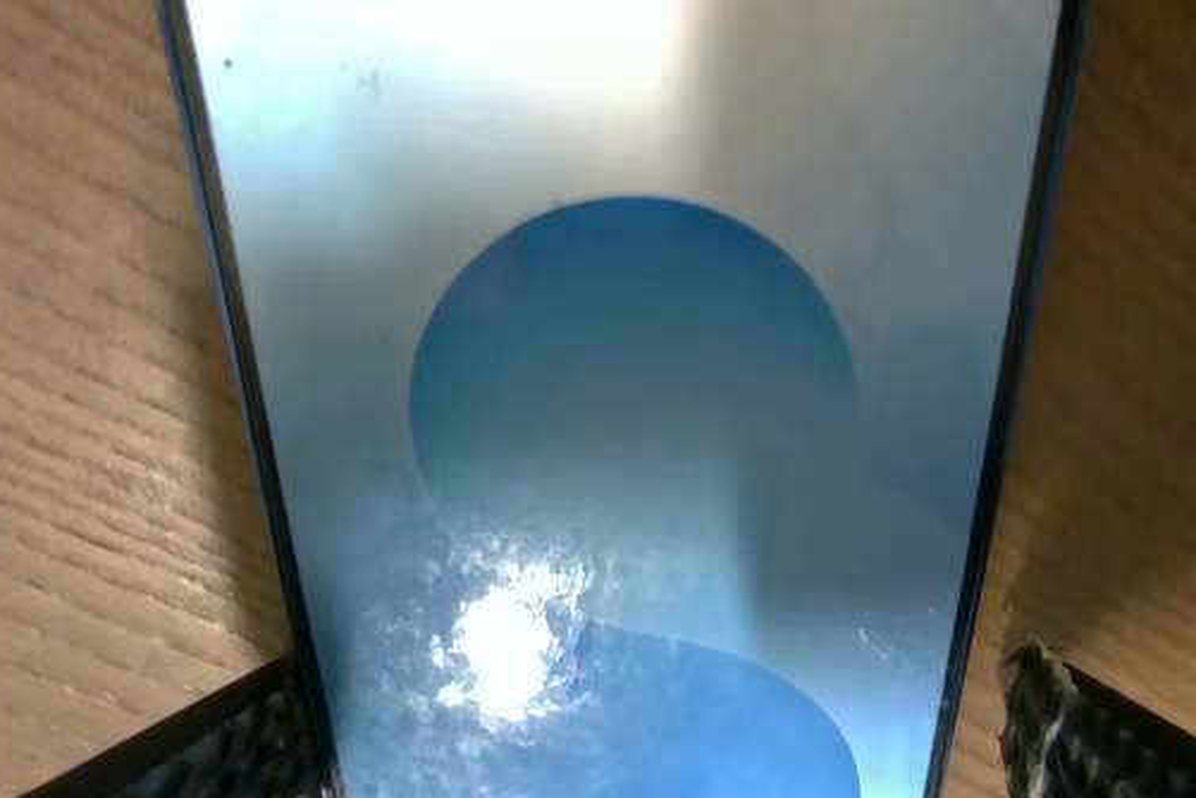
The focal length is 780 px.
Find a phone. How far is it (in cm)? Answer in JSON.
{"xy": [626, 237], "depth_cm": 7.1}
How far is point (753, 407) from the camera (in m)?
0.077
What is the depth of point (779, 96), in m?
0.068
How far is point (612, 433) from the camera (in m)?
0.077
